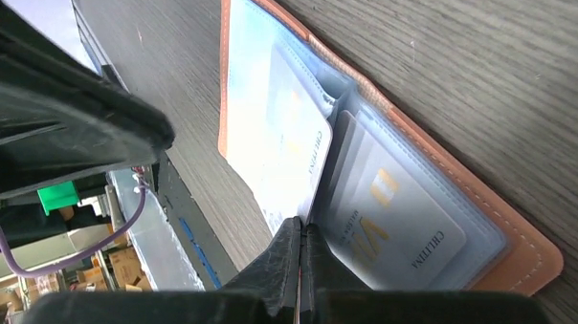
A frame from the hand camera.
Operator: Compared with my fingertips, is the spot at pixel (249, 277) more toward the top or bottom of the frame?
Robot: bottom
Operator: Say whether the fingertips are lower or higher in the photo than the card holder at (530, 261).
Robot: higher
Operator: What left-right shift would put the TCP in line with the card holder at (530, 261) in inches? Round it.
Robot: right 2 inches
